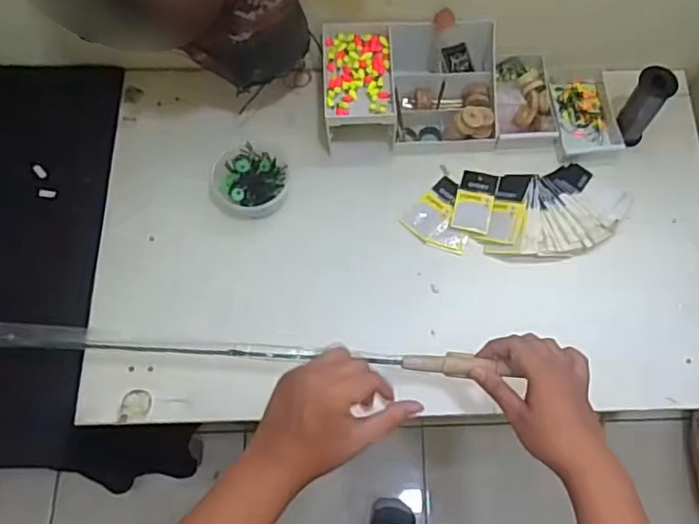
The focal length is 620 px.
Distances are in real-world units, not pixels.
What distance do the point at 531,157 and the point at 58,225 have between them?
0.63 meters

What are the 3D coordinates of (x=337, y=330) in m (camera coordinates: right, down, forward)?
(-0.013, 0.086, 0.789)

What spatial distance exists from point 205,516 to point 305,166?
0.48 m

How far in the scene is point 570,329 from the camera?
0.75 m

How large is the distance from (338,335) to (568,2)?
51.7cm

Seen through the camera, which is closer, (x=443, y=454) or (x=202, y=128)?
(x=202, y=128)

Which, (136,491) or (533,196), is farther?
(136,491)

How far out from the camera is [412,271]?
31.58 inches

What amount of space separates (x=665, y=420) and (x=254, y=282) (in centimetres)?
100.8

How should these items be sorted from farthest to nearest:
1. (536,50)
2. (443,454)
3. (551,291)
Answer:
(443,454)
(536,50)
(551,291)

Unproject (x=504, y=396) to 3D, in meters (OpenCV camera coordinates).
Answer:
(0.147, 0.127, 0.574)

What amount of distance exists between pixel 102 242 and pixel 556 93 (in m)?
0.65

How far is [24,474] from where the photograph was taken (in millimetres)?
1369

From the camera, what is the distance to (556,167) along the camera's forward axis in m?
0.84

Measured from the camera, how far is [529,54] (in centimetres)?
85.1

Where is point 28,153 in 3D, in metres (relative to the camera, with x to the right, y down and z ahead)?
(-0.423, -0.144, 0.871)

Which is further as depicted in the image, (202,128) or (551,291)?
(202,128)

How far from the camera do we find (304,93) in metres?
0.90

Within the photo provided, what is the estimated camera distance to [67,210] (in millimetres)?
839

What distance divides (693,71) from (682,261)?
0.30 metres

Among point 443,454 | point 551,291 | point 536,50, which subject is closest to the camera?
point 551,291

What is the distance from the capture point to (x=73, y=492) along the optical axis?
1379mm

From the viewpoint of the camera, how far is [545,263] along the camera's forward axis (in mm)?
784
